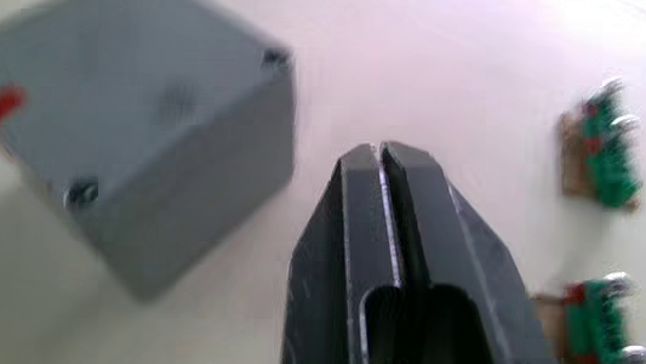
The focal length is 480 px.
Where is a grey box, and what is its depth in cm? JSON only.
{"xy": [138, 102], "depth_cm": 12.1}
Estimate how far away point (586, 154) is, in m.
0.180
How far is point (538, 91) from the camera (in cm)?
20.7
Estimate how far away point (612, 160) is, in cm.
16.7
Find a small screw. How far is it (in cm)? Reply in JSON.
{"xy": [81, 193], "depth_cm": 10.3}
